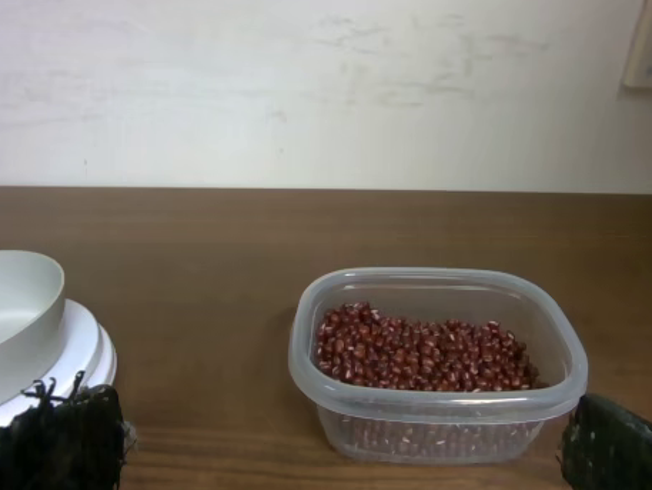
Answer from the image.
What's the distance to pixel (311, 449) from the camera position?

Roughly 28.3 centimeters from the viewpoint.

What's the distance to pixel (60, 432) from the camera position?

Roughly 7.7 centimeters from the viewpoint.

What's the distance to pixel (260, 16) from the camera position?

Roughly 53.2 centimeters from the viewpoint.

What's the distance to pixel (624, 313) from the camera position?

Roughly 38.8 centimeters from the viewpoint.

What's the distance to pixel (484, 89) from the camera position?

Roughly 55.4 centimeters from the viewpoint.

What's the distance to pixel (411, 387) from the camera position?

Roughly 25.5 centimeters from the viewpoint.

